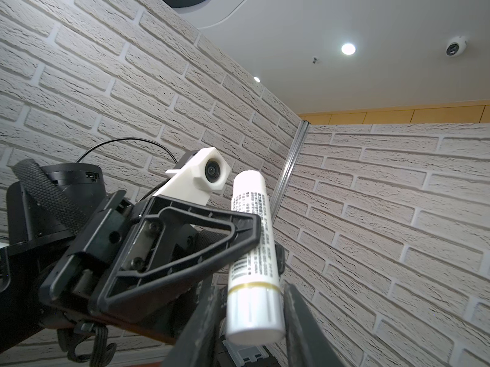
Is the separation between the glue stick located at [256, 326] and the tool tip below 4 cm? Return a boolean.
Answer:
True
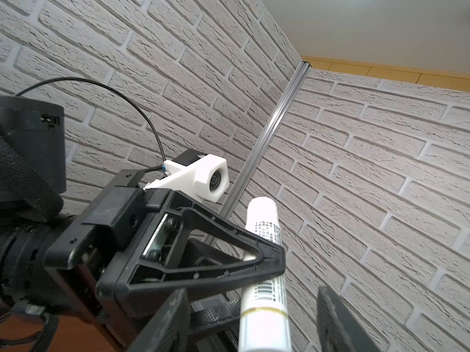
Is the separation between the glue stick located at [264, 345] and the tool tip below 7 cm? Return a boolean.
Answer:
True
